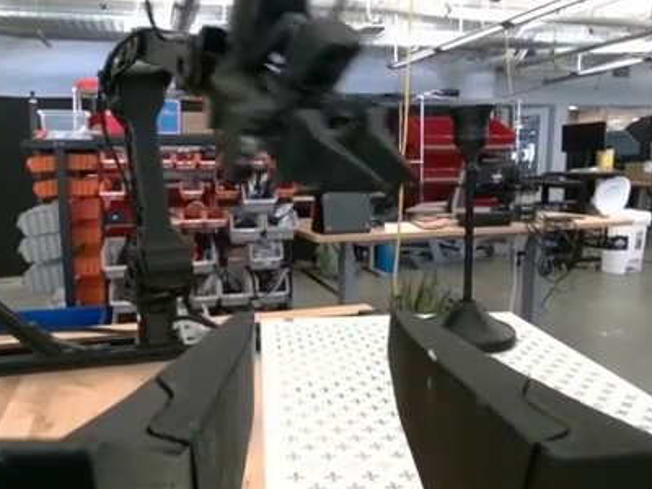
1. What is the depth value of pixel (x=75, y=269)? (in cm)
253.7
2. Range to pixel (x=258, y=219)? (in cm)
237.9
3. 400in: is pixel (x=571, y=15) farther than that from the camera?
No.
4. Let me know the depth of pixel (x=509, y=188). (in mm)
3510
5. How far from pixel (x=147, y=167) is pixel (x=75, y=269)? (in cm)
213.2
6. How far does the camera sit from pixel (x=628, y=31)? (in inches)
201.1
